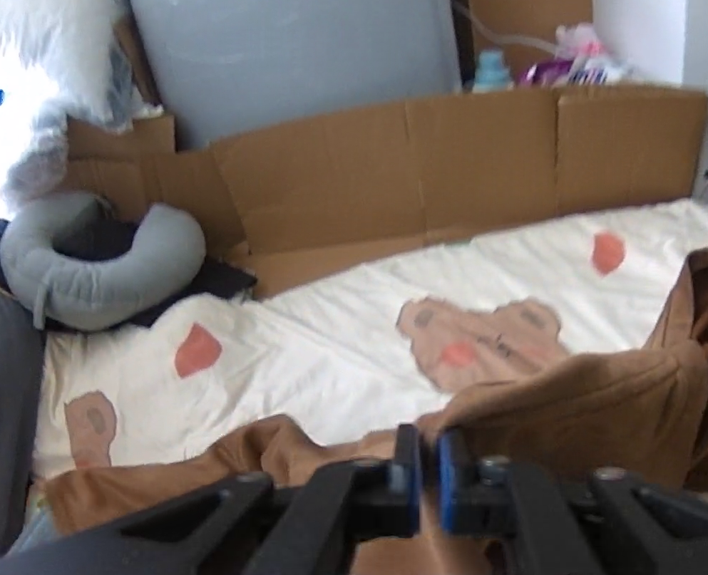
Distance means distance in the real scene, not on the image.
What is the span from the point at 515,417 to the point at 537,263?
57.2 cm

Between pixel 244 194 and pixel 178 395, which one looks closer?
pixel 178 395

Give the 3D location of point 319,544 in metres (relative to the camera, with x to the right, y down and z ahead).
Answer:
(-0.006, 0.036, 0.070)

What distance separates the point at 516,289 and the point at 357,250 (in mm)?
270

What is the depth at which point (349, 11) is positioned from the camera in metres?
0.685

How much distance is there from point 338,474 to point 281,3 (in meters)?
0.726

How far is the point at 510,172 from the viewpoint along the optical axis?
0.750 metres

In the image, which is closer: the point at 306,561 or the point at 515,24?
the point at 306,561

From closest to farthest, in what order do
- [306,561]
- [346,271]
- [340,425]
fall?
[306,561] → [340,425] → [346,271]

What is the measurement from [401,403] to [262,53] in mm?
522

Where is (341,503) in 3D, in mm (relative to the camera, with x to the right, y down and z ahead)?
(-3, 36, 84)

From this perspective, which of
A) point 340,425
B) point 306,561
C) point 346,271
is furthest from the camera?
point 346,271

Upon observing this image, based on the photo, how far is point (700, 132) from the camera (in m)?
0.660

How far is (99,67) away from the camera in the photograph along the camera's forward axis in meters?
0.628

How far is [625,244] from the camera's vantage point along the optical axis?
663 millimetres

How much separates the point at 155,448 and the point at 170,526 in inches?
21.04

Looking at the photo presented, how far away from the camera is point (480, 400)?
0.145 metres

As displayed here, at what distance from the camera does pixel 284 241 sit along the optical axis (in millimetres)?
863

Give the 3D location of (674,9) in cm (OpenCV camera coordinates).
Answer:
(45.0, -41.9, 60.0)

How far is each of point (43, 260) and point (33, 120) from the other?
203mm

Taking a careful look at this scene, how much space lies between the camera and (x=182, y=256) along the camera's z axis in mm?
703

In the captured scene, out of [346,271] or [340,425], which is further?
[346,271]

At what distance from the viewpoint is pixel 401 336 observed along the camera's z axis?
0.635 metres
